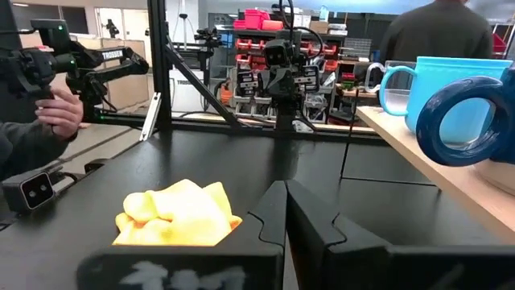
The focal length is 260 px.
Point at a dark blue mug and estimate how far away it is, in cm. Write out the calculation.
Location: (492, 147)
Opposite edges: (465, 78), (465, 165)
Apparent size = 165 - 78 = 87 px
Physical size ≈ 6.4 cm
Distance from the camera = focal length * physical size / apparent size = 260 * 6.4 / 87 = 19.1 cm
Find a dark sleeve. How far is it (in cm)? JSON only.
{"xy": [38, 148], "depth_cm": 52.6}
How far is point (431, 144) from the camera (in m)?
0.192
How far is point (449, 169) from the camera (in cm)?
23.0
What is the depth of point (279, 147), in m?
0.694
